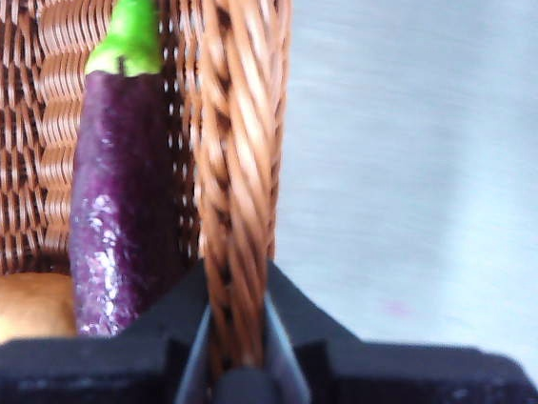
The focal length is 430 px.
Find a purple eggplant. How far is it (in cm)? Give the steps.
Location: (129, 260)
Edge pixels: (74, 168), (171, 157)
Apparent span = √((171 − 74)² + (168 − 157)²) = 98 px
Real span ≈ 3.6 cm
Depth = focal length × real span / apparent span = 430 × 3.6 / 98 = 15.8 cm
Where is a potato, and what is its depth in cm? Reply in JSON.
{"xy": [6, 308], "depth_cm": 17.5}
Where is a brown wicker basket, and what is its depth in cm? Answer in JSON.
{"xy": [20, 13], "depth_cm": 22.3}
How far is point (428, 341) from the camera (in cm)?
27.3
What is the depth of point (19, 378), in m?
0.053
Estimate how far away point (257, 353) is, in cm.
9.3
